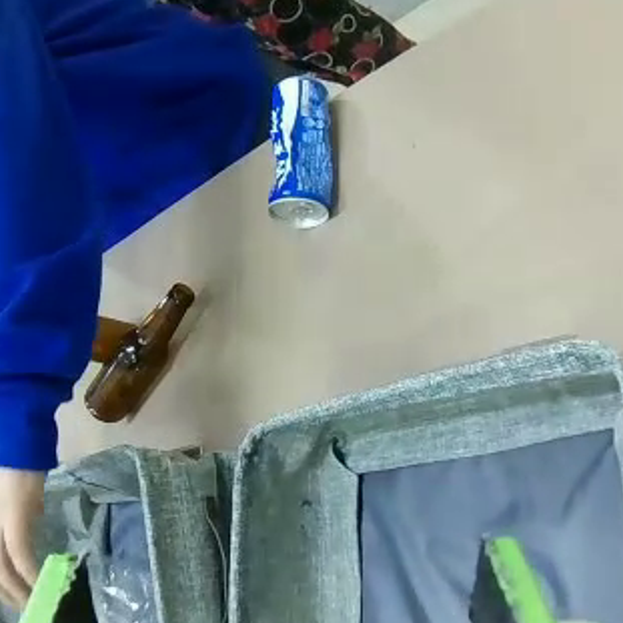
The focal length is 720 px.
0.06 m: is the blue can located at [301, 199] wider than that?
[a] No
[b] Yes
a
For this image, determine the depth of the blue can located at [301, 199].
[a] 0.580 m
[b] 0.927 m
a
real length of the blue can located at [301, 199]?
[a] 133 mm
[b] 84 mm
a
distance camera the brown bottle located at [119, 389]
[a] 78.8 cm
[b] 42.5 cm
a
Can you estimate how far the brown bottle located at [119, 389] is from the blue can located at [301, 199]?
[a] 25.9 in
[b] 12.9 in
b
